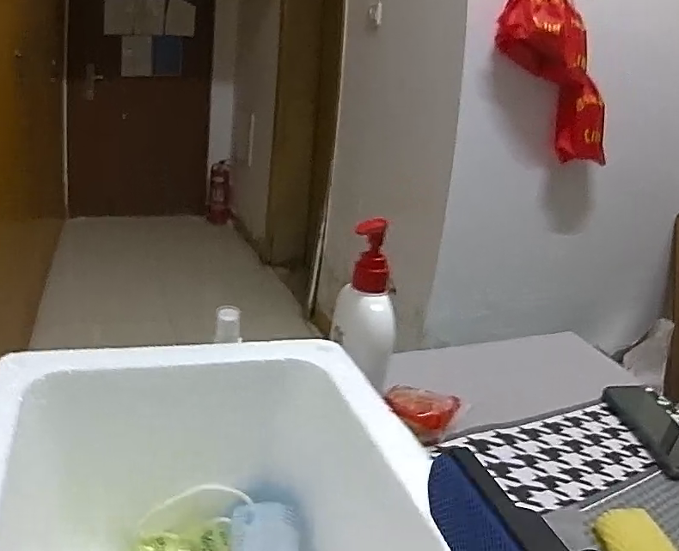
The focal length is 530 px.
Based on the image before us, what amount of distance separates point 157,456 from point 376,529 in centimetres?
12.2

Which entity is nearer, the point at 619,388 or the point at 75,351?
the point at 75,351

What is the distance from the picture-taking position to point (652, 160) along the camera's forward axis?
183.2cm

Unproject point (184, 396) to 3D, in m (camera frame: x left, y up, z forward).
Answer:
(0.074, -0.059, 0.243)

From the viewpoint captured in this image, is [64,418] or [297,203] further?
[297,203]

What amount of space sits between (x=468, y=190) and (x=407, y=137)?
0.30m

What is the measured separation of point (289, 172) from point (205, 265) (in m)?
0.71

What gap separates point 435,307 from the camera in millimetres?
1608

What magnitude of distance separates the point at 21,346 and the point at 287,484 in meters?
1.80

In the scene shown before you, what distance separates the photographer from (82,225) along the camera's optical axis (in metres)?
3.37

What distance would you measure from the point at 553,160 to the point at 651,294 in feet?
3.31

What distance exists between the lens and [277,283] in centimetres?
283.0

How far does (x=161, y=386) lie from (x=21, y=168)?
6.237 feet

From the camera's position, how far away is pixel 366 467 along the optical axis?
0.21 metres

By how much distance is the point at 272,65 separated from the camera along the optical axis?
2.79 meters

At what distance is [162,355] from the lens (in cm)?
24.2

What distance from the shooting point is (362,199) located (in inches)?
77.74

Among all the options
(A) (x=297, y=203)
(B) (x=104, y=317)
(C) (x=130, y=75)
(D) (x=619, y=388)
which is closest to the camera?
(D) (x=619, y=388)

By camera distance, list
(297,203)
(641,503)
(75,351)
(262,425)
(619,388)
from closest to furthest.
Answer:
(75,351), (262,425), (641,503), (619,388), (297,203)

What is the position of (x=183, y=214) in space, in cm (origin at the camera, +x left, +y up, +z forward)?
(116.6, 46.5, 386.1)

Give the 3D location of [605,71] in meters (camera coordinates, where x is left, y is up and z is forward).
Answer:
(-0.961, 0.691, 1.580)

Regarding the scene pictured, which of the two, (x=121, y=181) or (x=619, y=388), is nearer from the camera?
(x=619, y=388)

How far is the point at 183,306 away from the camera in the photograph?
2.41 metres
